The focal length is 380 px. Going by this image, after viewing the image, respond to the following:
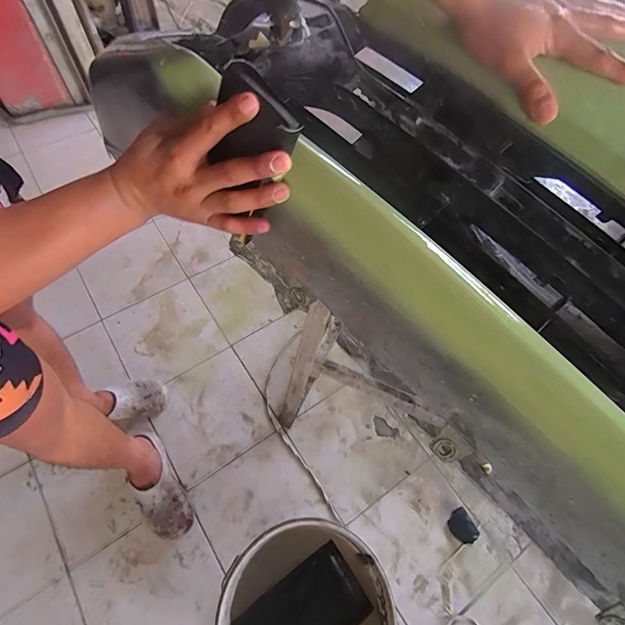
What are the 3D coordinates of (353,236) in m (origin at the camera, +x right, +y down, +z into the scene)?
(0.032, -0.059, 0.291)

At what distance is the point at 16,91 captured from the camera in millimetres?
1596

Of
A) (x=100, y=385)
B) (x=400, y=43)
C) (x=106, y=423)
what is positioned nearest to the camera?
(x=400, y=43)

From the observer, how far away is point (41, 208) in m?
0.323

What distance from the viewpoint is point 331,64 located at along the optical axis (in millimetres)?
365

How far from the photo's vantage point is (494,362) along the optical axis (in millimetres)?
271

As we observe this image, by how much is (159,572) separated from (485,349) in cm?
101.3

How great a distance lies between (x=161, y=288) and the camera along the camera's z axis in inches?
51.06

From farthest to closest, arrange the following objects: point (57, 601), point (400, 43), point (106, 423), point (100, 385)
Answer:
point (100, 385) > point (57, 601) > point (106, 423) > point (400, 43)

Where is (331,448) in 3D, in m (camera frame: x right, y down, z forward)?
(0.055, 0.385, 1.067)

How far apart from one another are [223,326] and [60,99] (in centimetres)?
139.0

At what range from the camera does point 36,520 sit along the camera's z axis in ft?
3.143

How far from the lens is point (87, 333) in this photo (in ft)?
3.902

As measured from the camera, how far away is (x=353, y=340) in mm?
1247

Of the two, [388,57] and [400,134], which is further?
[388,57]

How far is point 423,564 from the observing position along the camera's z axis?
959 millimetres

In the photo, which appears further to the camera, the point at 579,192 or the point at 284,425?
the point at 284,425

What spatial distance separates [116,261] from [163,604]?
1.042 metres

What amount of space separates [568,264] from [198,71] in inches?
13.35

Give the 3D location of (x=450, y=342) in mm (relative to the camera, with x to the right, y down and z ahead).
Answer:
(105, 23, 287)

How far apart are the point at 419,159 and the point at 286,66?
0.548 feet

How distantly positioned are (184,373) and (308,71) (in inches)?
37.75

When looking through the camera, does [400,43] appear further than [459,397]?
Yes
